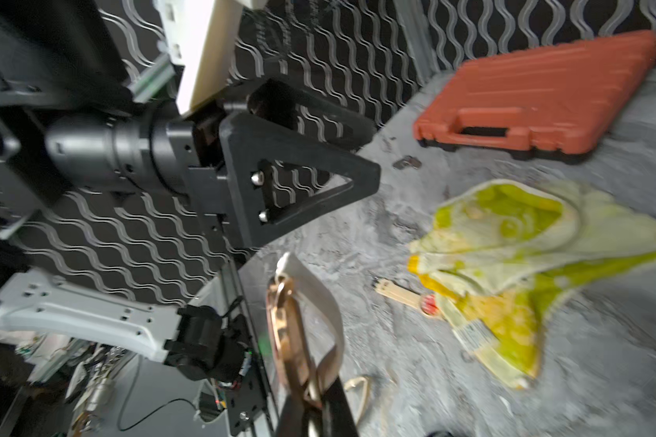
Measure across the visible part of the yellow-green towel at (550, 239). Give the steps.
True size ≈ 22.6 cm
Edges: (451, 323), (607, 193)
Size in pixels = √((607 - 451)² + (323 - 193)²) = 203 px
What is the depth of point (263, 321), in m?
0.524
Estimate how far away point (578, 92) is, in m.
0.349
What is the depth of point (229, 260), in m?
0.731
